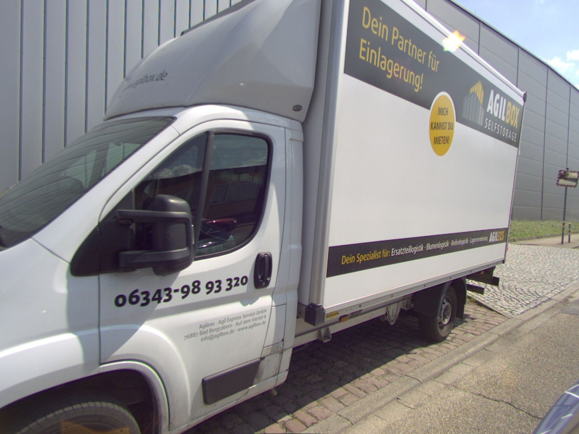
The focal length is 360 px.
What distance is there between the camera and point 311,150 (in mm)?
2576

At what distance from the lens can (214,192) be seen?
190 centimetres

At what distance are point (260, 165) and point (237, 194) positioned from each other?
21 centimetres

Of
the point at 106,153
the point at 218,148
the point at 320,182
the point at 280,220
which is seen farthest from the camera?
the point at 106,153

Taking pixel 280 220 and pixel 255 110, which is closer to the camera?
pixel 255 110

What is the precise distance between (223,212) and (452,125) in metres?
2.77

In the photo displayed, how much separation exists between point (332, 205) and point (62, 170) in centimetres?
228

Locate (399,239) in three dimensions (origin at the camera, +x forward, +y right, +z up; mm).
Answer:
(3050, 931, -183)

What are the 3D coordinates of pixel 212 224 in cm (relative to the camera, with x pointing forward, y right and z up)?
(187, -40, -4)

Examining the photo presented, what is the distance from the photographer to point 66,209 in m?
1.55

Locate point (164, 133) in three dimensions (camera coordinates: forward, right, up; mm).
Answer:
(1839, -645, 412)

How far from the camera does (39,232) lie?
4.93 feet

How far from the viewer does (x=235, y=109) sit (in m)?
2.10

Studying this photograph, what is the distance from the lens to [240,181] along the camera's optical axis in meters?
2.18

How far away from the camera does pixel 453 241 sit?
12.9 ft

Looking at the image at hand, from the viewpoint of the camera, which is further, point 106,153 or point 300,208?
point 106,153

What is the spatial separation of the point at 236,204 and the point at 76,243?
32.9 inches

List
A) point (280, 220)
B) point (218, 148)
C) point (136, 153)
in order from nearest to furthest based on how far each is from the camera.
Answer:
1. point (136, 153)
2. point (218, 148)
3. point (280, 220)

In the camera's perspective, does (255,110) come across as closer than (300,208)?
Yes

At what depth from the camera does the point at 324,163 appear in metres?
2.47

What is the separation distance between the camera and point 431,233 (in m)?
3.50

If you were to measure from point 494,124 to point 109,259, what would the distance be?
4.55 meters

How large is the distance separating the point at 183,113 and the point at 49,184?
1825mm
